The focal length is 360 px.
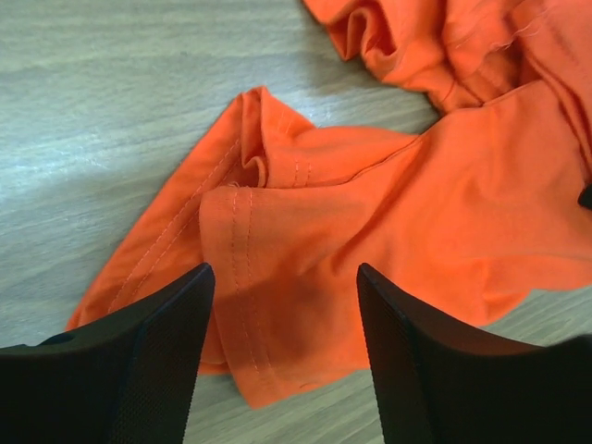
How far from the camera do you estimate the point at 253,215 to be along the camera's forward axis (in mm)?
144

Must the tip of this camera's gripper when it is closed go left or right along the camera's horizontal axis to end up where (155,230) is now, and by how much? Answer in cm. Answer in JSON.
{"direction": "left", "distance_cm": 5.4}

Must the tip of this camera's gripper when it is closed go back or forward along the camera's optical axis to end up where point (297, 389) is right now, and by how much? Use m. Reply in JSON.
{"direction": "forward", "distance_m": 0.026}

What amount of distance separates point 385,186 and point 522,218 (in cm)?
8.1

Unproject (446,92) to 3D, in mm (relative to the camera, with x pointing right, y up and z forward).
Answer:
(80, 73, 194)

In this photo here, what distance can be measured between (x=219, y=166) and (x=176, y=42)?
0.180 ft

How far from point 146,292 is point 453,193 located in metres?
0.15

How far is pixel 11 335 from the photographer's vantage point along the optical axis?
14.0 cm

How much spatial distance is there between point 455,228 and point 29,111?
0.641ft

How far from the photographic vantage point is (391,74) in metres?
0.18

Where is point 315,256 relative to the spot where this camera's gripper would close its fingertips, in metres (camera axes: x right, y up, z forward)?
(0.014, 0.005, 0.011)

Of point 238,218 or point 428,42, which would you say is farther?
point 428,42

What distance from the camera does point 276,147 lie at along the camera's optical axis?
0.484 ft

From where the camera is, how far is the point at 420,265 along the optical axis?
183mm

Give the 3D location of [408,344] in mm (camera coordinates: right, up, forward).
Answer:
(25, -27, 82)

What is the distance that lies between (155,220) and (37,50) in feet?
0.25

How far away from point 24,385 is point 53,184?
11.4 centimetres

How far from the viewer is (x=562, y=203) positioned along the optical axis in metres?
0.19

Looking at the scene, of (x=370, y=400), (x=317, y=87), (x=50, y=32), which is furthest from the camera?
(x=370, y=400)

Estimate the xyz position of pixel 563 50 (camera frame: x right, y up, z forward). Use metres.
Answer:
(0.134, 0.089, 0.181)

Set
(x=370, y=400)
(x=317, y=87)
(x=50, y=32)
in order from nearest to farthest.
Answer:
(x=50, y=32)
(x=317, y=87)
(x=370, y=400)

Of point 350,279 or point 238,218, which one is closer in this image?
point 238,218

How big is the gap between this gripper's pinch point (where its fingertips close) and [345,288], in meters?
0.04

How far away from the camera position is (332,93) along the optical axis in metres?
0.18

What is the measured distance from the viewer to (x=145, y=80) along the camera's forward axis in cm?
14.8

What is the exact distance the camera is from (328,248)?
0.529ft

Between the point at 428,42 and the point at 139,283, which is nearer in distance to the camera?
the point at 139,283
